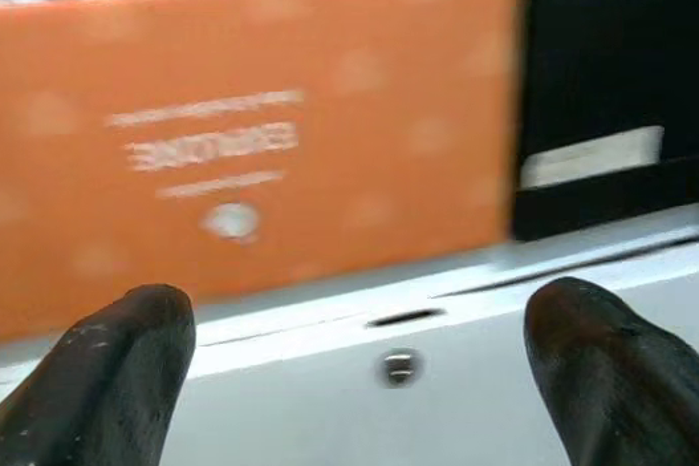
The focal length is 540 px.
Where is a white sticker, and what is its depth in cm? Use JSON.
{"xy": [633, 149], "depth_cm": 27.6}
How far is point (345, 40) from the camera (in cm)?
22.6
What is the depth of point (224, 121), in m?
0.232
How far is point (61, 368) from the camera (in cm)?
6.5
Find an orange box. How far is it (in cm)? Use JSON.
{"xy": [220, 142], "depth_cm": 23.6}
